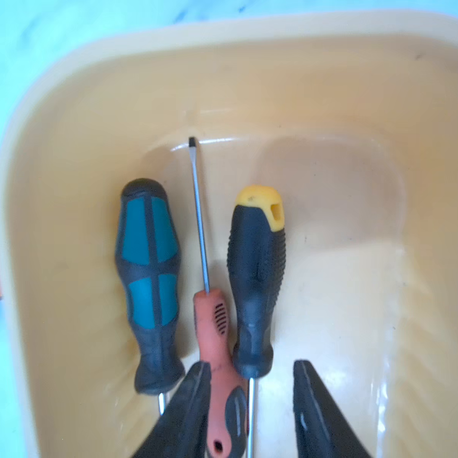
If the robot picked up the storage box at pixel [13, 198] and carried it over to the teal-and-black screwdriver at pixel [149, 277], would it move up or down in the image?
down
Looking at the storage box at pixel [13, 198], would the orange slotted screwdriver at pixel [216, 337] have to come closer to the camera or go farther from it to end up there?
closer
For the yellow-capped black screwdriver at pixel [255, 277], the stationary target, which direction must the teal-and-black screwdriver at pixel [149, 277] be moved horizontally in the image?
right
